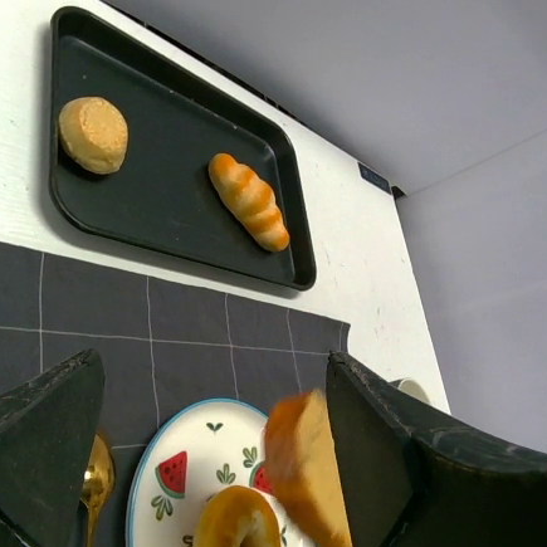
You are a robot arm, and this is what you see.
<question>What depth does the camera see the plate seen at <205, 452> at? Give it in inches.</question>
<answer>Measured from the camera, the plate seen at <205, 452> is 16.7 inches away.</answer>
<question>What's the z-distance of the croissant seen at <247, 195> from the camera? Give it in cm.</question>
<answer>Relative to the camera, the croissant seen at <247, 195> sits at a depth of 54.9 centimeters.</answer>
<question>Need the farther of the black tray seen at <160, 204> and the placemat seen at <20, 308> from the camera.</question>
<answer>In terms of distance to the camera, between the black tray seen at <160, 204> and the placemat seen at <20, 308> the larger belongs to the black tray.</answer>
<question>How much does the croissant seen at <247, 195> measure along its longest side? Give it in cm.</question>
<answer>The overall length of the croissant seen at <247, 195> works out to 12.9 centimeters.</answer>
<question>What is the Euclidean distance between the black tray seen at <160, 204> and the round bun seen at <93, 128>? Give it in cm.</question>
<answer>A straight line from the black tray seen at <160, 204> to the round bun seen at <93, 128> would be 10.2 centimeters long.</answer>
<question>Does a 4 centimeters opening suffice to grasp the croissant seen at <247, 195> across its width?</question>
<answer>no</answer>
